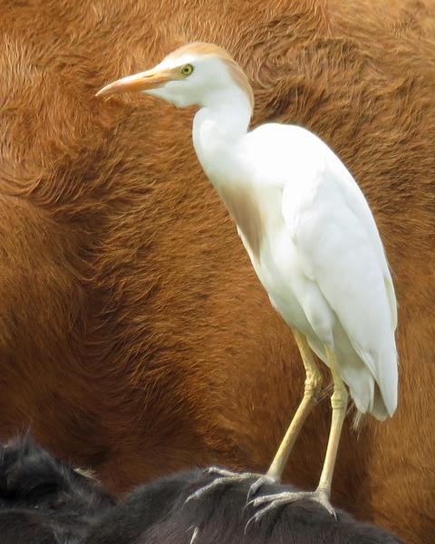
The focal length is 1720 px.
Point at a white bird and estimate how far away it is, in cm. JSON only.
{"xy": [293, 242], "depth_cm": 144.2}
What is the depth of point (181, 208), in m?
1.91
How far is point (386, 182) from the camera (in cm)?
185.6
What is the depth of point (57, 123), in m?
1.91
